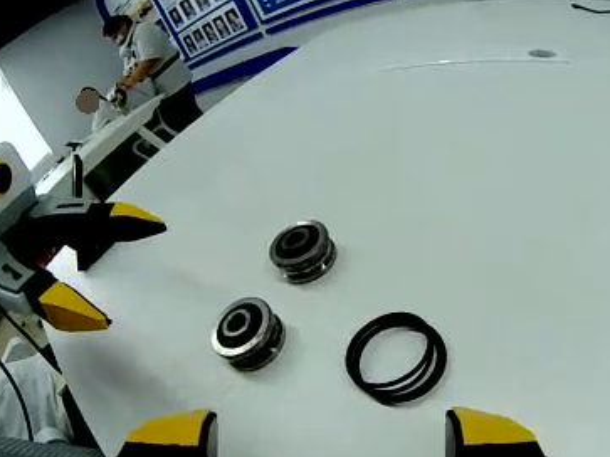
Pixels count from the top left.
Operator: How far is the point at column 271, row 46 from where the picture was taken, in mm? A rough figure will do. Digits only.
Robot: 2714
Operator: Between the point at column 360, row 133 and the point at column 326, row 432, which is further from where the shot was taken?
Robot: point at column 360, row 133
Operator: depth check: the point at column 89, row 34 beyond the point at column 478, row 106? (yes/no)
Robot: yes
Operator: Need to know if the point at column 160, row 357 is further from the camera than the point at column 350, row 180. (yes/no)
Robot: no
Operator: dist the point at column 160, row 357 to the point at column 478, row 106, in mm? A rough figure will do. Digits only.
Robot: 361
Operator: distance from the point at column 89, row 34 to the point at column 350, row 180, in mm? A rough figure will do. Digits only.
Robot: 4887
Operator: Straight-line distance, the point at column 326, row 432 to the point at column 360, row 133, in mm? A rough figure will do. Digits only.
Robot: 293
